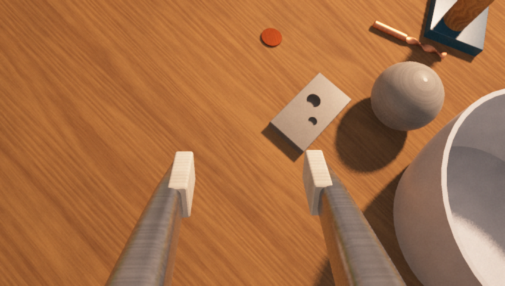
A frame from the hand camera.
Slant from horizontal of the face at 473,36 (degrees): 0°
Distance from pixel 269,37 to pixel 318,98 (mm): 73 millimetres
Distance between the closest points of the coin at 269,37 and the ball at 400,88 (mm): 90 millimetres
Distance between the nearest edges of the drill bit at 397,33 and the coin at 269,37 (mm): 92 millimetres
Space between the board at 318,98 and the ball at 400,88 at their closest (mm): 16 millimetres
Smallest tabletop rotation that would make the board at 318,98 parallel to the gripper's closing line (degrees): 47°
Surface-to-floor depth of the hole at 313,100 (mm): 6 millimetres
